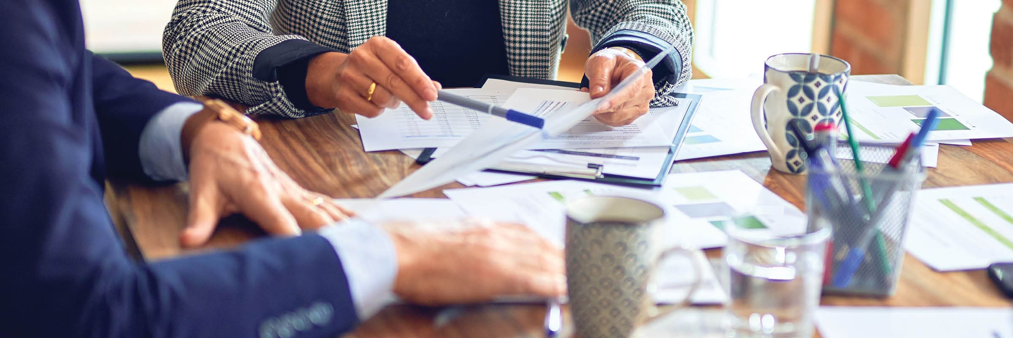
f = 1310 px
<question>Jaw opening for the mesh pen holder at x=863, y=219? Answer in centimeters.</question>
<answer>7.0 centimeters wide.</answer>
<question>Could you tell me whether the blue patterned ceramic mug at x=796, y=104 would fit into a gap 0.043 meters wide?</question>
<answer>No.</answer>
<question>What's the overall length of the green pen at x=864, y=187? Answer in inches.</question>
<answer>About 5.4 inches, I think.</answer>
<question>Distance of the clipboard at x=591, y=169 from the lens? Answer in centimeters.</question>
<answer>Looks like 114.5 centimeters.</answer>
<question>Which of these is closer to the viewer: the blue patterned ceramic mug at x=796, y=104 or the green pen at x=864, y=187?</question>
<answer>That would be the green pen.</answer>
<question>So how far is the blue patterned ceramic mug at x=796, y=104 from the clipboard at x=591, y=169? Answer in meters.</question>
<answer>About 0.185 meters apart.</answer>
